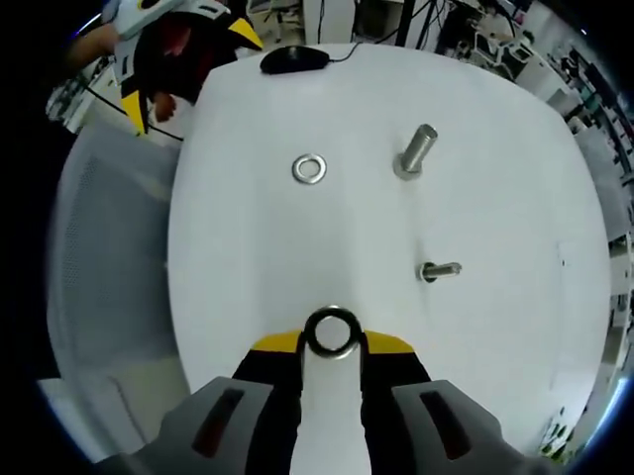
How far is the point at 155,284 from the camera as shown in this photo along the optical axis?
187mm

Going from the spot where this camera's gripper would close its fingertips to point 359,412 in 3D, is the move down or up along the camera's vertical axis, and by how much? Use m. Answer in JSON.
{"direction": "down", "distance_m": 0.110}

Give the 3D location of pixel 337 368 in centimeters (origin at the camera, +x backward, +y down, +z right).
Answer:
(-16.9, 11.8, 1.2)

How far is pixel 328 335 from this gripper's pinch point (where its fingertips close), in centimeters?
5.6

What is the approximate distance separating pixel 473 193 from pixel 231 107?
34.0 cm

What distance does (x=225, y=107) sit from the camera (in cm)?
23.7

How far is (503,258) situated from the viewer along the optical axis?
18.3 centimetres

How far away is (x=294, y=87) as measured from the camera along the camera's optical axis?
0.782ft

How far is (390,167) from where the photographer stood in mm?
207

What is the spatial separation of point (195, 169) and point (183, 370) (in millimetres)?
246

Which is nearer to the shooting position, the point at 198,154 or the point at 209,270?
the point at 209,270

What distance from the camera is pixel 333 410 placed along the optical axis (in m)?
0.159

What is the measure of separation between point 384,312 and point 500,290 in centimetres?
15.0

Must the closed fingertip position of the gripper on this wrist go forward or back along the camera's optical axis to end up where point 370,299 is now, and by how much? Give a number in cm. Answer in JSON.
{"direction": "forward", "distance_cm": 5.6}

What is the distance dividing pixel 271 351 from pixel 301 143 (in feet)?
0.680

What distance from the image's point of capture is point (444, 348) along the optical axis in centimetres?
16.8

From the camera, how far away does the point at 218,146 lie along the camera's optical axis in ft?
0.725

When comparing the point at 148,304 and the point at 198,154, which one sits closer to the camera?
the point at 148,304

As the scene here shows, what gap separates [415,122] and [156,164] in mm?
347

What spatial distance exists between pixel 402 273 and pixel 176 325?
0.247 meters

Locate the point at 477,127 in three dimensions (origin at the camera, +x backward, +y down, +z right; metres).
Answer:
(-0.222, -0.175, 0.236)

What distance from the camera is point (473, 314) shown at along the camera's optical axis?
17.3 centimetres

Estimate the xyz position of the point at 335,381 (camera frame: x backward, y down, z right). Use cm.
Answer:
(-16.6, 13.2, 1.1)

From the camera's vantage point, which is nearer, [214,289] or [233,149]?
[214,289]

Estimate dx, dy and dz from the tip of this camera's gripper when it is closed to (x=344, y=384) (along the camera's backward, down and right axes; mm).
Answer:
(-40, 74, 15)
